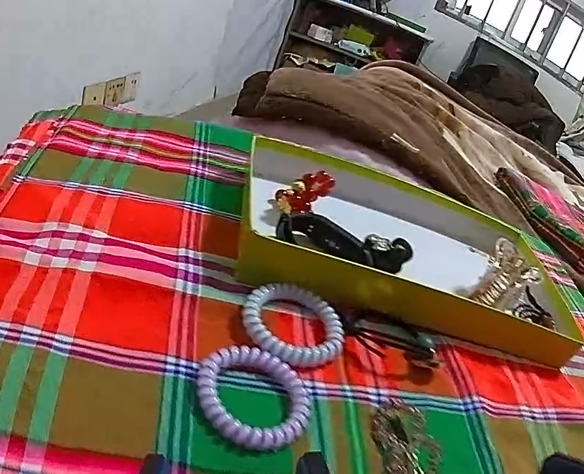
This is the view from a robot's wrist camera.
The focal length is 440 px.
**Question:** Give the depth of the plaid cloth at pixel [65, 318] relative to the camera.
**Answer:** Roughly 181 mm.

**Question:** Give the depth of the brooch at pixel [405, 447] relative to the camera.
**Answer:** Roughly 189 mm.

**Question:** Give the depth of the spot at pixel [291, 128] relative to the camera.
**Answer:** Roughly 547 mm.

**Question:** Give the depth of the spot at pixel [81, 81] relative to the camera.
**Answer:** Roughly 997 mm.

**Question:** Give the depth of the spot at pixel [446, 10] relative to the camera.
**Answer:** Roughly 2317 mm.

**Question:** Give the depth of the spot at pixel [154, 143] relative to the camera.
**Answer:** Roughly 357 mm.

**Question:** Tell me which of the spot at pixel [268, 48] and the spot at pixel [484, 366] is more distant from the lens.
**Answer:** The spot at pixel [268, 48].

**Question:** Depth estimate for the spot at pixel [479, 62], please.
**Answer:** Roughly 2288 mm.

